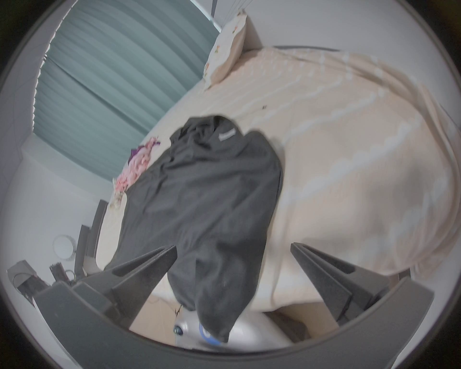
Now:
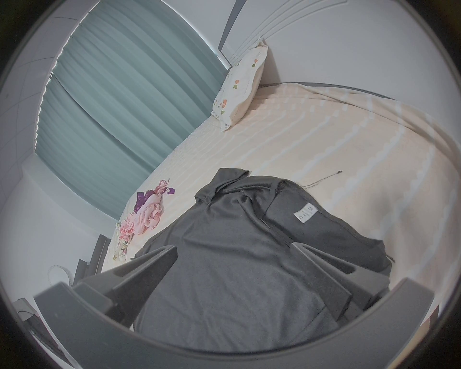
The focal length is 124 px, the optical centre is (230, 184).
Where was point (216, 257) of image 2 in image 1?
[173, 175]
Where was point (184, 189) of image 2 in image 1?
[166, 140]
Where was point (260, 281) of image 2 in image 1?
[190, 182]
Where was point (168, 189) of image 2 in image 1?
[156, 143]
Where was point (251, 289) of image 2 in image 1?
[185, 189]
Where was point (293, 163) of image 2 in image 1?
[237, 107]
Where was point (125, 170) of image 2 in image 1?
[121, 135]
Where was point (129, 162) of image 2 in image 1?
[125, 126]
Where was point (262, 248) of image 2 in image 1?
[196, 161]
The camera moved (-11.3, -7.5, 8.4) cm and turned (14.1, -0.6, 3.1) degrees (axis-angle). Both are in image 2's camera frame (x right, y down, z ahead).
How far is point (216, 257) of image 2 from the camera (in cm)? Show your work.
In image 1: (173, 175)
Lens distortion: too large to triangulate
Depth ≈ 20.4 cm
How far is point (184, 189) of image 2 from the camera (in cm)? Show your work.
In image 1: (166, 140)
Lens distortion: too large to triangulate
Depth ≈ 46.0 cm
